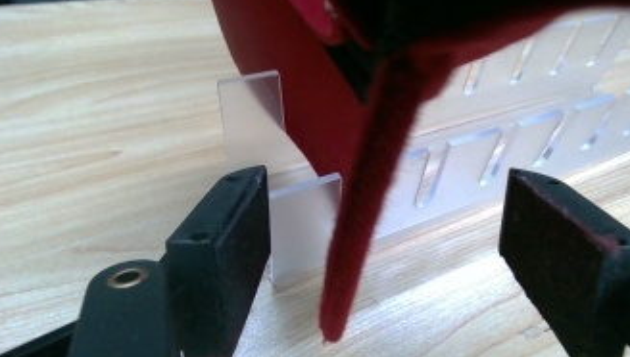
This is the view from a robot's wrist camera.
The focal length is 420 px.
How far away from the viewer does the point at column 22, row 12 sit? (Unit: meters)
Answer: 0.319 meters.
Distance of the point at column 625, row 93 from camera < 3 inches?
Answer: No.
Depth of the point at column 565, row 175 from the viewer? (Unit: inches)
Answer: 9.6 inches.
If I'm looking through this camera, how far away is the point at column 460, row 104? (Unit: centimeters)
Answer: 26.1 centimeters.
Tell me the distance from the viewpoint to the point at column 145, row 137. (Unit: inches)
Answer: 9.7 inches.
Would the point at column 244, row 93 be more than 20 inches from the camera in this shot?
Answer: No.
